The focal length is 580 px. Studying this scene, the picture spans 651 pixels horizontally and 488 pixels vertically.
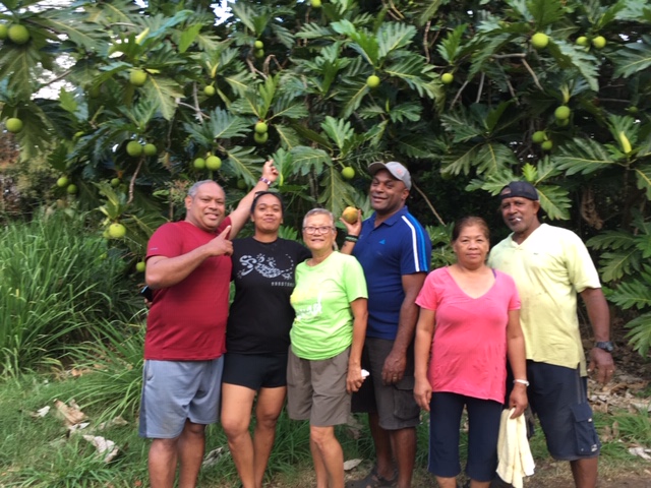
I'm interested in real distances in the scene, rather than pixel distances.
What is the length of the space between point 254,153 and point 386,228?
155cm

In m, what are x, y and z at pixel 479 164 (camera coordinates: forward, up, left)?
(4.48, 0.62, -1.19)

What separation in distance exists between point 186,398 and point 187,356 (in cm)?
25

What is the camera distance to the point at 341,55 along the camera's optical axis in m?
4.82

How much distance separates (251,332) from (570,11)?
305 centimetres

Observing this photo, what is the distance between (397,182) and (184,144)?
1.89 meters

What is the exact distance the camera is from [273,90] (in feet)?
14.0

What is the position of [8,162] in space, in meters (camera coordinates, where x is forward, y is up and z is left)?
(9.70, 1.37, 5.30)

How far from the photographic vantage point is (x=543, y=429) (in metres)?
3.25

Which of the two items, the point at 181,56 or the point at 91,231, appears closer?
the point at 181,56

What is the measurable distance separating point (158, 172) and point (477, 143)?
2.48 m

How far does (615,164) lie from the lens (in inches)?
166

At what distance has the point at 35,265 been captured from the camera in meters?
5.50

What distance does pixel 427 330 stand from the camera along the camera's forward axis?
10.3 ft

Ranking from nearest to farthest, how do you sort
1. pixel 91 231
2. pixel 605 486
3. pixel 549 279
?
1. pixel 549 279
2. pixel 605 486
3. pixel 91 231

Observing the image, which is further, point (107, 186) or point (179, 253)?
point (107, 186)

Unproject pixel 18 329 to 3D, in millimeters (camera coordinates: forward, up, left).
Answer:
(5059, -749, 2673)

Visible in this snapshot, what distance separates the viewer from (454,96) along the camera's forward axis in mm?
4891

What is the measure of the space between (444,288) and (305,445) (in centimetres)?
178

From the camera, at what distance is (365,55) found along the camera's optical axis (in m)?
4.23

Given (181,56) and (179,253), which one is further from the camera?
(181,56)

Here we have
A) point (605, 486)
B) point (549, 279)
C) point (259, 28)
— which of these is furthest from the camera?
point (259, 28)

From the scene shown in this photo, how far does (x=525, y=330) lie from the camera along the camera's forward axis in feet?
10.5
